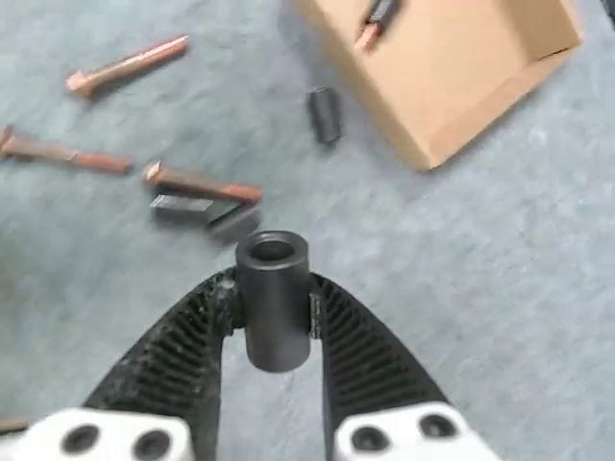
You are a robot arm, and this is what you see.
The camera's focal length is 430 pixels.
longest dimension the sleeve seen at (274, 318) -> about 4.2 centimetres
Determine the physical width of the sleeve seen at (274, 318). -> about 1.8 centimetres
Camera-to-sleeve seen at (274, 318) range? -> about 11.9 centimetres
